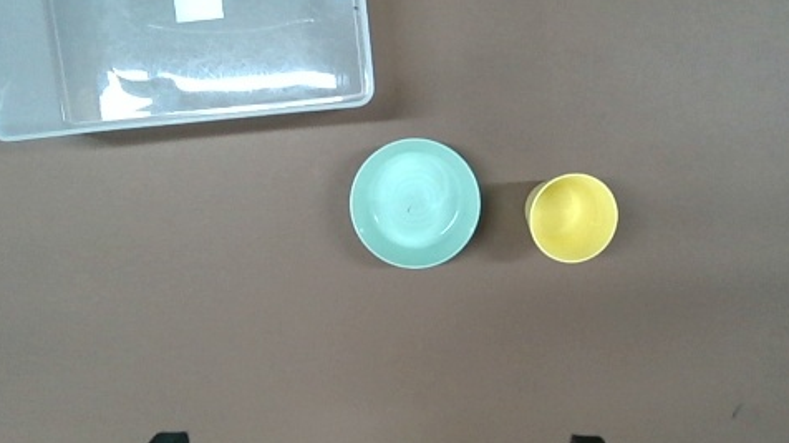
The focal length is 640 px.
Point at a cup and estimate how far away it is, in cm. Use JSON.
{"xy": [571, 211], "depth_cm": 61.1}
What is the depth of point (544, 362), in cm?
65.6
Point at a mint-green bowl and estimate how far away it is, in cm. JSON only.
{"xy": [416, 194], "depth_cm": 63.1}
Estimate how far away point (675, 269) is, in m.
0.643
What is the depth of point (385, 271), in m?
0.642
